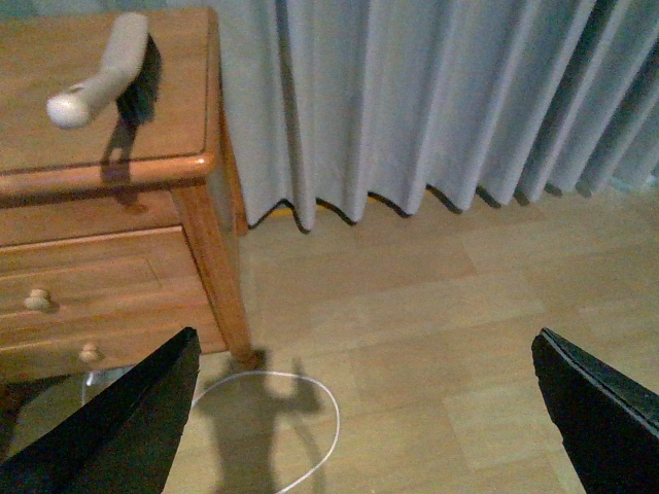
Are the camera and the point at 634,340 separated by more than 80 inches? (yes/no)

no

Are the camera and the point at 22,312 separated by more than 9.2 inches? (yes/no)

yes

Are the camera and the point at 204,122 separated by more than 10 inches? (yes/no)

yes

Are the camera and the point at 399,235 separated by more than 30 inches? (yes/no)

yes

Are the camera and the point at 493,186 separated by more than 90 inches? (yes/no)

no

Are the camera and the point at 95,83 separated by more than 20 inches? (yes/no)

no

